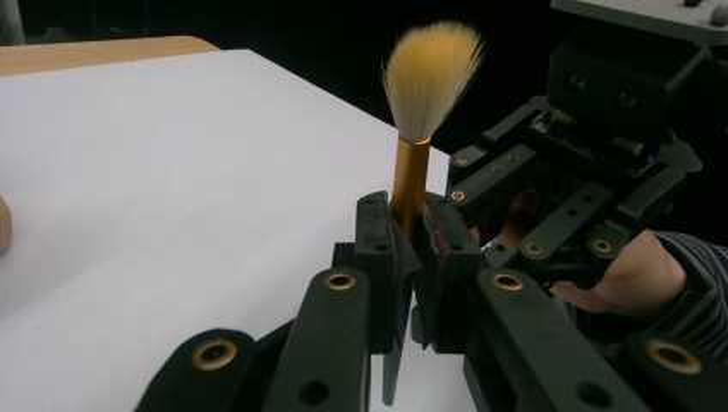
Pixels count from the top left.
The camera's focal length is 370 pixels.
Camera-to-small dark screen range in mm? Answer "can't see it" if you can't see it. can't see it
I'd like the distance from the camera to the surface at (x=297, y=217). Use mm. 313 mm
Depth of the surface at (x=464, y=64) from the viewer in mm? 84 mm
